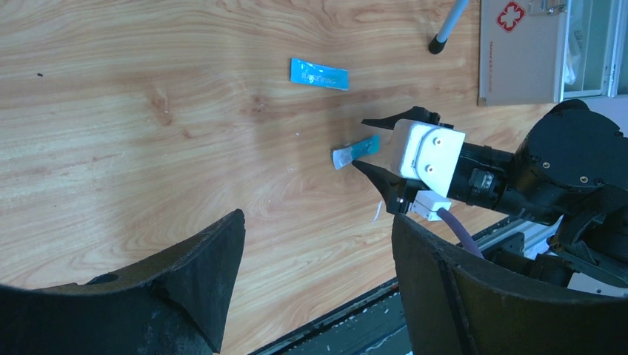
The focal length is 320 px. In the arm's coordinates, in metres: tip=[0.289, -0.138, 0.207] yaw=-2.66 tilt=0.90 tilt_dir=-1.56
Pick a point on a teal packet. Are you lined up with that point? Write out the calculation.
Teal packet: at (308, 73)
Going straight down, the gripper lands at: (218, 175)
Gap right in the picture ~ 0.099 m
Gap up in the picture ~ 0.110 m
Picture right, in the arm's axes = (cos(yaw), sin(yaw)) = (cos(-2.66), sin(-2.66)) = (-0.886, -0.463)
Picture up, in the arm's axes = (-sin(yaw), cos(yaw)) = (0.463, -0.886)
Move = gap right * picture right + gap up * picture up = 0.099 * (-0.886, -0.463) + 0.110 * (0.463, -0.886) = (-0.037, -0.143) m
Target = tip + move = (0.289, -0.138) + (-0.037, -0.143) = (0.252, -0.281) m
Distance to move = sqrt((-0.037)**2 + (-0.143)**2) = 0.148 m
Lined up (within 0.02 m)? 0.148 >= 0.02, so no
